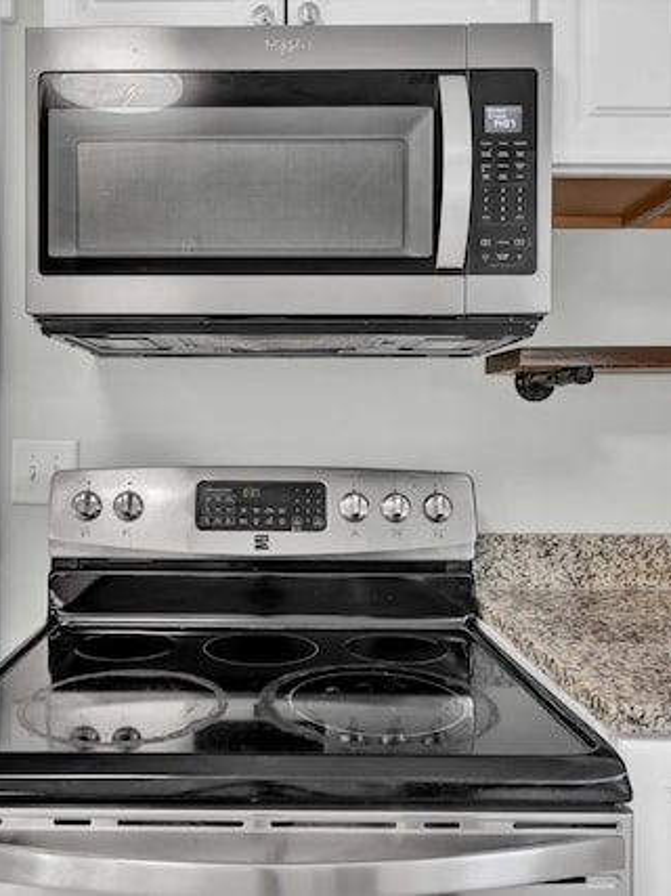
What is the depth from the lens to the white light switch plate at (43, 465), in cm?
164.7
